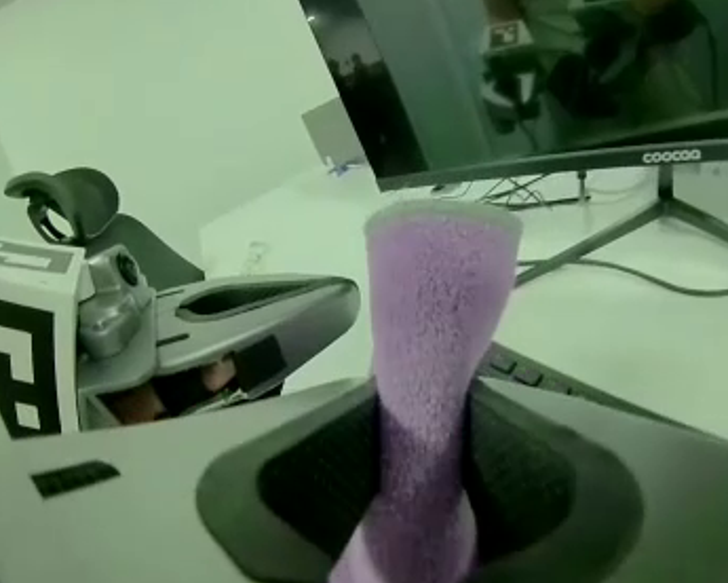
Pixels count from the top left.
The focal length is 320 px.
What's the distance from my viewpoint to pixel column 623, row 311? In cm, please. About 20.7 cm.
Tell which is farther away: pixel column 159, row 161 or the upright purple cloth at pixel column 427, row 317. Pixel column 159, row 161.
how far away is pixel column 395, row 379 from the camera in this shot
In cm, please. About 9.7 cm.
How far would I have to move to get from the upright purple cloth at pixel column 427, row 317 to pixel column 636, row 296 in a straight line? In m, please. About 0.231 m.
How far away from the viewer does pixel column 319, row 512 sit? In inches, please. About 3.0 in.
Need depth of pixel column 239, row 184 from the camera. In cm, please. About 169.5 cm.
